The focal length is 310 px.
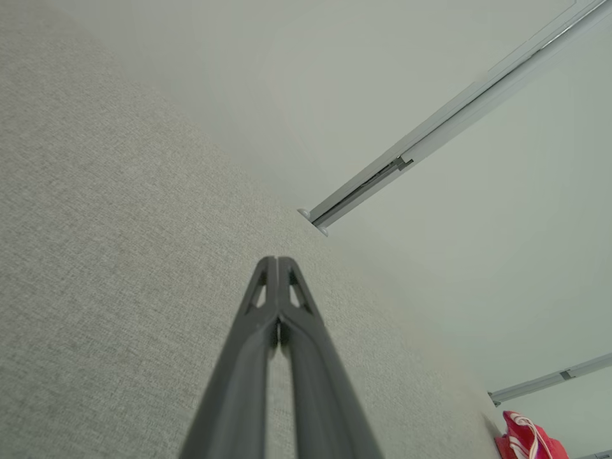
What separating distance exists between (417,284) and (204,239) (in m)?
0.803

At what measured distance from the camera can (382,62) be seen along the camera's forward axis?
63.0 cm

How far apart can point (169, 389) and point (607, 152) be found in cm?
93.9

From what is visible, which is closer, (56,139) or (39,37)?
(56,139)

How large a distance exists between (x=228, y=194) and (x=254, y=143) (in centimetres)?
43.2

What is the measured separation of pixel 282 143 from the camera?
72.3cm

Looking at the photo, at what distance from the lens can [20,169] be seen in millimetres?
170

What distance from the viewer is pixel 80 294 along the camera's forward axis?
15.5 centimetres

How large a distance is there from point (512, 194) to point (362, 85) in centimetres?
44.1

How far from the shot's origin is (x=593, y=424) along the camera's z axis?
1253 mm

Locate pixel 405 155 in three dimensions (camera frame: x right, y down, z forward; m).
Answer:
(0.225, -0.167, 0.732)

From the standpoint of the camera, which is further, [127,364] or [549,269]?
[549,269]

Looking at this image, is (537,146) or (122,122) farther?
(537,146)

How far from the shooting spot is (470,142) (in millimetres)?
705

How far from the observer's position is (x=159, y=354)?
0.552 ft

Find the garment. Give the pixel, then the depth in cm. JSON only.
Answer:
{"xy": [530, 439], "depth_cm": 48.4}

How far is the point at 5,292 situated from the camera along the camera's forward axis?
0.131 m

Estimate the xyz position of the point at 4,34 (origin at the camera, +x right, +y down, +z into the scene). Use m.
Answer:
(-0.244, -0.159, 0.229)
